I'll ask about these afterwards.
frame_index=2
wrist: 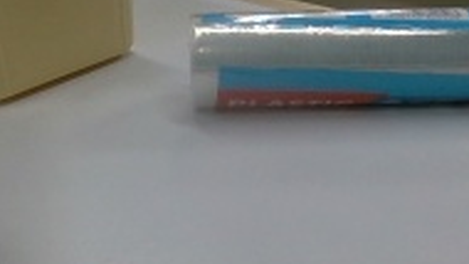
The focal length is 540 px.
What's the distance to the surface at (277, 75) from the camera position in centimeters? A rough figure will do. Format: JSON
{"answer_cm": 33}
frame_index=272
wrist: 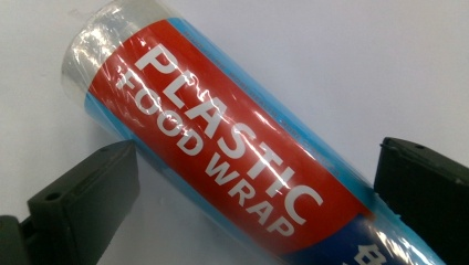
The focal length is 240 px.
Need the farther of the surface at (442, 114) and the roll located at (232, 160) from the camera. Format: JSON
{"answer": "surface at (442, 114)"}
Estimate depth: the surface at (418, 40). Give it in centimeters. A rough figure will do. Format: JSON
{"answer_cm": 18}
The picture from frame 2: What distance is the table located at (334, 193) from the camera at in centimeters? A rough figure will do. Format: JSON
{"answer_cm": 27}
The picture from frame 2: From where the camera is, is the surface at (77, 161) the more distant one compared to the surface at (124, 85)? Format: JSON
{"answer": false}
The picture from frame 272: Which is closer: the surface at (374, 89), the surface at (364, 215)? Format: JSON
{"answer": "surface at (364, 215)"}
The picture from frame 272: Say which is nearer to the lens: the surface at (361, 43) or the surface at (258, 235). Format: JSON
{"answer": "surface at (258, 235)"}
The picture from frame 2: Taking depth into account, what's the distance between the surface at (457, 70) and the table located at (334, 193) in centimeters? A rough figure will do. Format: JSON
{"answer_cm": 13}
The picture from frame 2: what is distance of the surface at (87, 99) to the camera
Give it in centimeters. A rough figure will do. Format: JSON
{"answer_cm": 36}
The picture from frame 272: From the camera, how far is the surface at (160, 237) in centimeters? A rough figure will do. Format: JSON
{"answer_cm": 12}
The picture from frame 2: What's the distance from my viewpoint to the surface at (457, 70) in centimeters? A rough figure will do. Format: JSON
{"answer_cm": 34}
